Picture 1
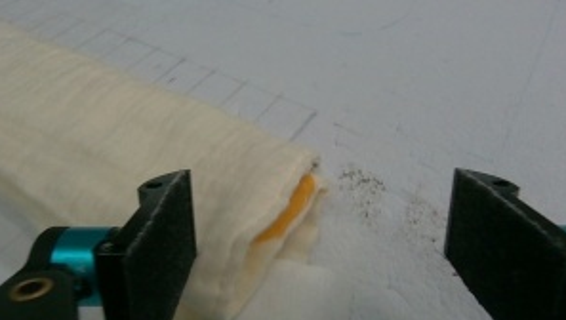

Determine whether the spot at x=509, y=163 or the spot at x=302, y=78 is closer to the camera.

The spot at x=509, y=163 is closer.

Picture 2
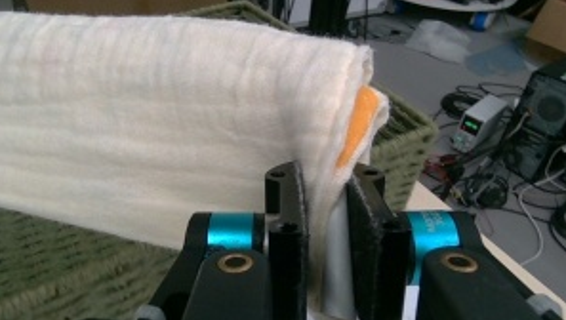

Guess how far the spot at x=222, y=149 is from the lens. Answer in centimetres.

14.0 cm, roughly.

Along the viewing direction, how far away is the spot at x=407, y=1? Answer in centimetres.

It's roughly 258.0 cm from the lens.

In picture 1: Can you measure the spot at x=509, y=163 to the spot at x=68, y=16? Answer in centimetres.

It comes to 24.9 cm.

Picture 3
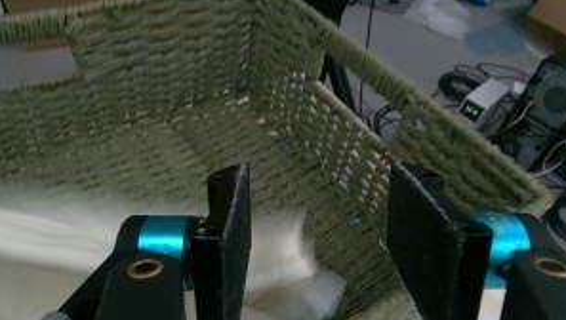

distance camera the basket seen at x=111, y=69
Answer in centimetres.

Approximately 30.1 cm.

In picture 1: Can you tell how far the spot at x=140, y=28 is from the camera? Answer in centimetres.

It's 23.8 cm away.

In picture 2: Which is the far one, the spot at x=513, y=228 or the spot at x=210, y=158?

It's the spot at x=513, y=228.

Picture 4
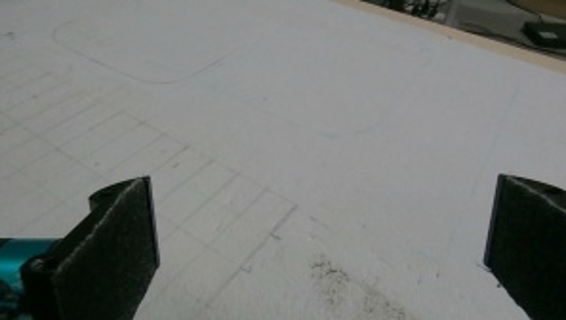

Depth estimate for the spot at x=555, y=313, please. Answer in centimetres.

It's roughly 7.7 cm from the lens.

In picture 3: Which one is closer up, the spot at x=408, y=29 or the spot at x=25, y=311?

Should be the spot at x=25, y=311.

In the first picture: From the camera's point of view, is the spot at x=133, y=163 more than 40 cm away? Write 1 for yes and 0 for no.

0

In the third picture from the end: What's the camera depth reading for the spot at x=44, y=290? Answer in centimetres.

The camera is 16.4 cm from the spot at x=44, y=290.

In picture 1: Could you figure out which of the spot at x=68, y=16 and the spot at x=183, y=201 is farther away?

The spot at x=68, y=16 lies farther out.

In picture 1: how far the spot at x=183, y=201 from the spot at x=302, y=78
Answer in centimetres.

12.0 cm or so.

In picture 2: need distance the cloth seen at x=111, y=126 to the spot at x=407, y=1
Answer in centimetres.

About 272.8 cm apart.

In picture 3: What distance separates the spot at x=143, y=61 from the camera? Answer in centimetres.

The depth is 31.3 cm.

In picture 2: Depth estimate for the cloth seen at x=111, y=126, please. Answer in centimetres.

The camera is 15.9 cm from the cloth seen at x=111, y=126.

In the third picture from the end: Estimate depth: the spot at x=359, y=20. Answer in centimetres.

Its depth is about 246.9 cm.

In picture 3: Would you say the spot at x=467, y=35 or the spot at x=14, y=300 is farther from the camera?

The more distant is the spot at x=467, y=35.

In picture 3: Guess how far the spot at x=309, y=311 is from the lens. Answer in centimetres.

Estimated at 24.5 cm.

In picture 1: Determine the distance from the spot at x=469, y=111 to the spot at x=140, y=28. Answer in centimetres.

Around 18.0 cm, point to point.

